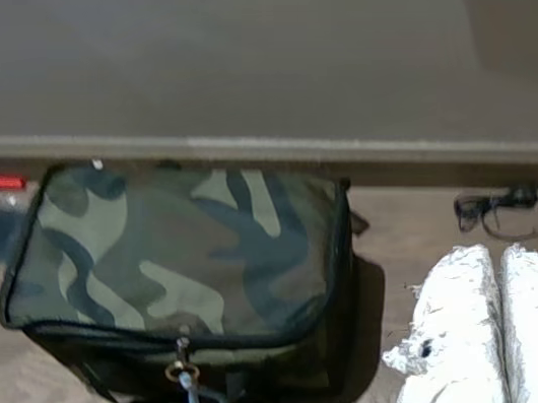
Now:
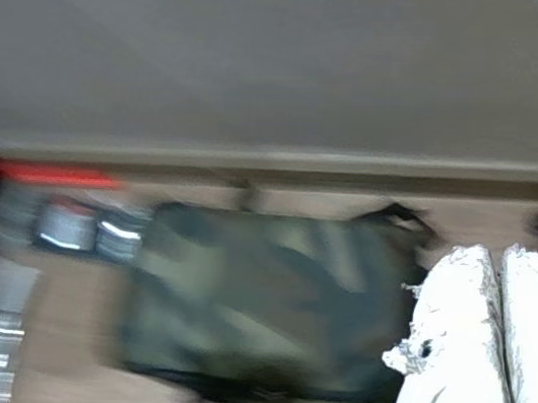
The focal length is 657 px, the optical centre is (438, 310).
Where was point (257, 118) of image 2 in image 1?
[176, 91]
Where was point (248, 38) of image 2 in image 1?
out of view
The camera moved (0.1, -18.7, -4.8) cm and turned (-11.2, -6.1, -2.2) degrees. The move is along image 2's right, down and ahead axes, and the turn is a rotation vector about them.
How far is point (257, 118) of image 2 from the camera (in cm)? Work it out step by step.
In image 1: (176, 91)
Lens distortion: small
Corrected for the turn = (176, 91) rotated by (11.2, 6.1, 2.2) degrees = (246, -62)
Shift in y = -62 - 118 = -180 px
Pixels from centre = -62 - 310 = -372 px
Depth = (focal length * move down - pixels from centre * move ahead) / shift = (657 * (-18.7) - (-372) * (-4.8)) / (-180) = (-12285.9 - 1785.6) / (-180) = -14071.5 / (-180) = 78.2 cm
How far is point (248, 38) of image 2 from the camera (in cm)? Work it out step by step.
In image 1: out of view, so can't triangulate
Depth by eye: about 63.2 cm
